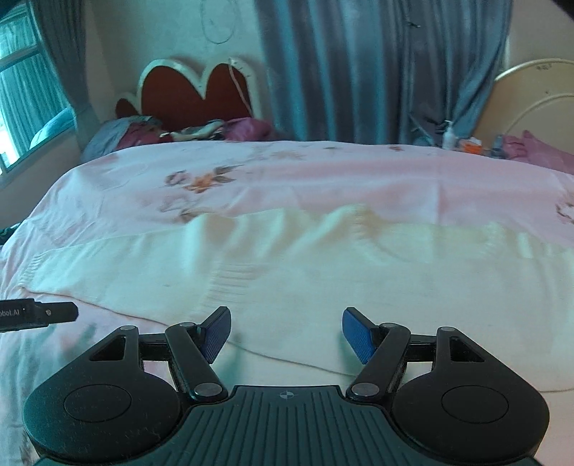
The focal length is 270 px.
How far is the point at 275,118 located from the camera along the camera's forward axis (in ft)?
4.81

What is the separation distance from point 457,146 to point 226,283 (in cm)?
136.6

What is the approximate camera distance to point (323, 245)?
0.824ft

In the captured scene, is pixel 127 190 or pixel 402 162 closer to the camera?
pixel 402 162

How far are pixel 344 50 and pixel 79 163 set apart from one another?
207.2cm

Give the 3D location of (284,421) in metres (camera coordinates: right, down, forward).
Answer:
(-0.001, 0.036, 0.048)

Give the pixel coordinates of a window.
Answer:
[25, 90]

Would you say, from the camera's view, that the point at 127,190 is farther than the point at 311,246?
Yes

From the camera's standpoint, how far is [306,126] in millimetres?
1410

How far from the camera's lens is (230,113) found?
1535 millimetres

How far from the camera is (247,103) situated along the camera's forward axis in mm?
1467

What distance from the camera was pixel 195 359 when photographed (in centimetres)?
7.1

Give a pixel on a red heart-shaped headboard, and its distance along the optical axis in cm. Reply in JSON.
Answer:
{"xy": [194, 93], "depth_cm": 150.1}

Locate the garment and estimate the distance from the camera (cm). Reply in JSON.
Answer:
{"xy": [323, 272], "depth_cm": 22.6}

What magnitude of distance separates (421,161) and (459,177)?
62 mm

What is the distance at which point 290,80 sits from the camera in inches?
49.67

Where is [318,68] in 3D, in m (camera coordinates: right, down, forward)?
(0.161, -0.950, 1.174)

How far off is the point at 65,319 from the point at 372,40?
1481 mm

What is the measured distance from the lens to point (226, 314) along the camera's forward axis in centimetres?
12.6

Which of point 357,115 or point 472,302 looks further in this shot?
point 357,115
